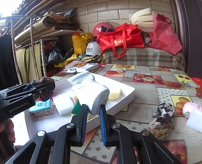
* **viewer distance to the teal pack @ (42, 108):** 0.22 metres
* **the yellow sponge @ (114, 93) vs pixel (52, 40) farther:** pixel (52, 40)
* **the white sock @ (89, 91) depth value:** 0.13 metres
